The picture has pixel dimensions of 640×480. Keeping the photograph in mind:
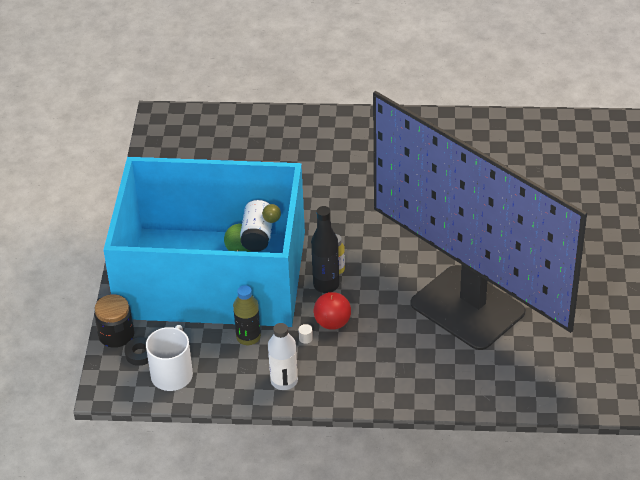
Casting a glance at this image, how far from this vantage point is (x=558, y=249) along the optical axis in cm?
330.5

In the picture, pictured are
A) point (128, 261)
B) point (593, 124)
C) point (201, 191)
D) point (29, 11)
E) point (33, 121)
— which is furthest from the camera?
point (29, 11)

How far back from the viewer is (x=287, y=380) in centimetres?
349.2

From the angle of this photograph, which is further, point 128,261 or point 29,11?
point 29,11

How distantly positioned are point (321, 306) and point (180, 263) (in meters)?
0.33

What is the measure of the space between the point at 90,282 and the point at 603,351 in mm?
1684

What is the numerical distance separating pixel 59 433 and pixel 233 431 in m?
0.46

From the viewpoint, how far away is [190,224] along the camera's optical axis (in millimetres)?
3849

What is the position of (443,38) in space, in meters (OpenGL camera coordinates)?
(0.409, 0.667, -5.405)

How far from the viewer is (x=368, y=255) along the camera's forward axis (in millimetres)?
3792

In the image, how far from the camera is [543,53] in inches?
209.98

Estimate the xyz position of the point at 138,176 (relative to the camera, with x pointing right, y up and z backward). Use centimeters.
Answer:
(-41.7, 14.6, -375.3)

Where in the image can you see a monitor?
(476, 228)

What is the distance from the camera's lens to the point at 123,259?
353.4cm

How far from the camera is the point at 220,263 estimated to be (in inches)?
138.45

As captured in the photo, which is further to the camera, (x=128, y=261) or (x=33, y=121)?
(x=33, y=121)

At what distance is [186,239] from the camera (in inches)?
151.29

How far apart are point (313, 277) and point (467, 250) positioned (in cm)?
37.9
